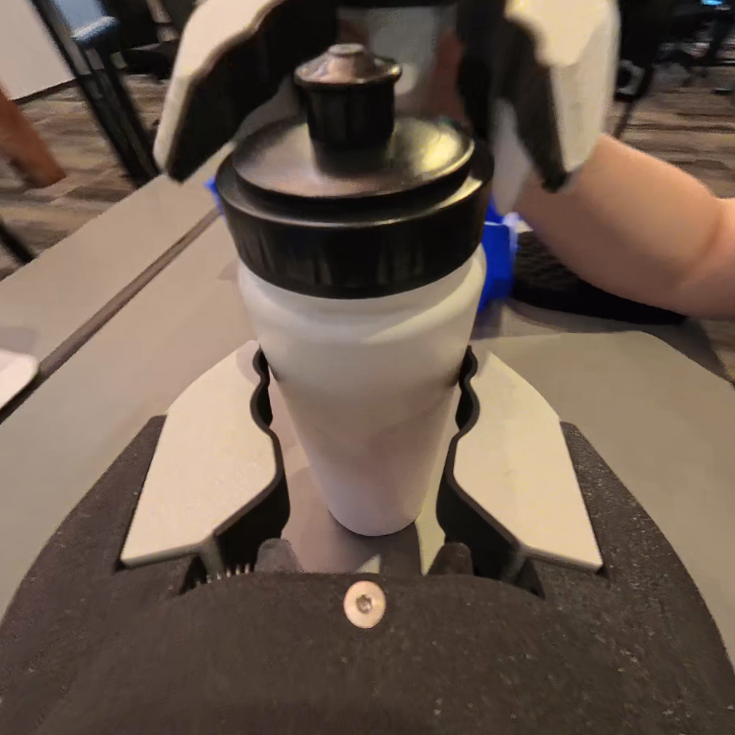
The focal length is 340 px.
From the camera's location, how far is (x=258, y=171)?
0.224 ft

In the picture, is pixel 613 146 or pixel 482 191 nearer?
pixel 482 191

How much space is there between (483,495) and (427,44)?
157 mm

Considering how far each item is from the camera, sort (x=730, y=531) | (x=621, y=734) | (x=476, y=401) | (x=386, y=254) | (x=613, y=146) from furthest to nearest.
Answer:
1. (x=613, y=146)
2. (x=730, y=531)
3. (x=476, y=401)
4. (x=386, y=254)
5. (x=621, y=734)

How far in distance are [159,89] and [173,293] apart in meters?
4.83

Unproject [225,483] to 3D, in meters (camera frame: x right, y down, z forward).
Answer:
(-0.029, 0.024, 0.071)

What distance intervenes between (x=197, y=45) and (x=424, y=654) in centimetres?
13.4

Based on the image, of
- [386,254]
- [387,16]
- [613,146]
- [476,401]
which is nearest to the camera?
[386,254]

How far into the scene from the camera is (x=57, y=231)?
74.96 inches

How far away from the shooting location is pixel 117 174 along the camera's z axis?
236.6 centimetres

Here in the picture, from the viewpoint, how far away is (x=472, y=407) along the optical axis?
9.6 centimetres

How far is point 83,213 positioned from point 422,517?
269.3cm

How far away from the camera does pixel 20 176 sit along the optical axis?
7.318 ft

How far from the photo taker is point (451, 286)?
0.08m

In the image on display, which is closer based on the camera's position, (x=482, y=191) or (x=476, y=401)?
(x=482, y=191)

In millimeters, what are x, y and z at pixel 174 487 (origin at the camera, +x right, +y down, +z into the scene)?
(-39, 24, 70)

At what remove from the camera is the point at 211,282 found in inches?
15.47

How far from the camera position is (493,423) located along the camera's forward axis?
88 millimetres

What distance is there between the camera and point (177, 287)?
0.39 m

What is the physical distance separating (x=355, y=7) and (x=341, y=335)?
129 mm

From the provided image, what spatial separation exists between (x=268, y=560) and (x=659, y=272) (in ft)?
1.16

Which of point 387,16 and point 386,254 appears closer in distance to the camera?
point 386,254

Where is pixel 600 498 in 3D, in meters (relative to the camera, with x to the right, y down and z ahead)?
(0.048, 0.027, 0.070)
